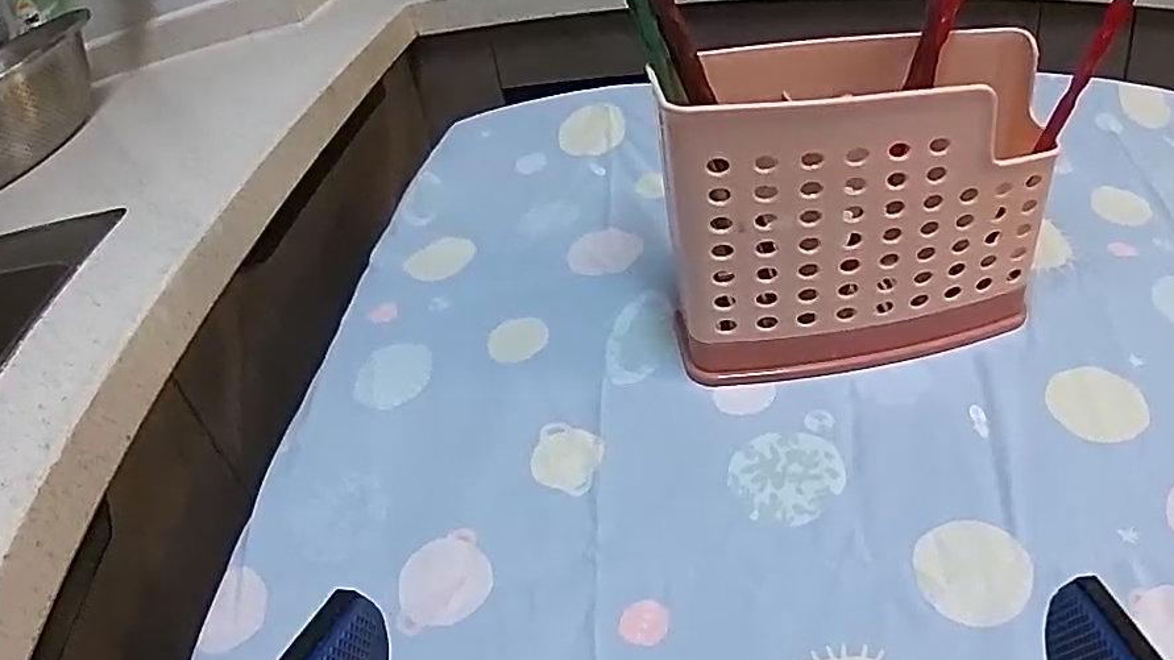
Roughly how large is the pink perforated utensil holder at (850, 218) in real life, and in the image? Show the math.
Physical size ≈ 16.0 cm
Edges: (847, 38), (875, 364)
Apparent size = √((875 - 847)² + (364 - 38)²) = 327 px
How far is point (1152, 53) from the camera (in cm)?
79.9
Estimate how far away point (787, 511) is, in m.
0.34
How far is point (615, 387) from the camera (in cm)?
39.9
